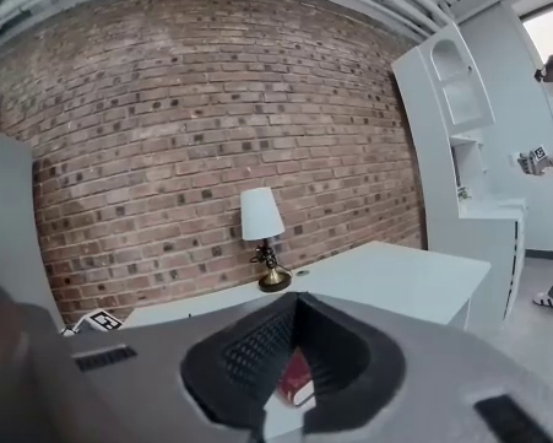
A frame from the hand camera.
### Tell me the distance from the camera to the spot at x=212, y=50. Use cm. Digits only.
66.5

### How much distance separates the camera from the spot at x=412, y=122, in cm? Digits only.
92.7

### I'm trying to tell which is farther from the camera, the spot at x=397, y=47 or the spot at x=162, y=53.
spot at x=397, y=47

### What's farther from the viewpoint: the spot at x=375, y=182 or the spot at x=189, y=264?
spot at x=375, y=182

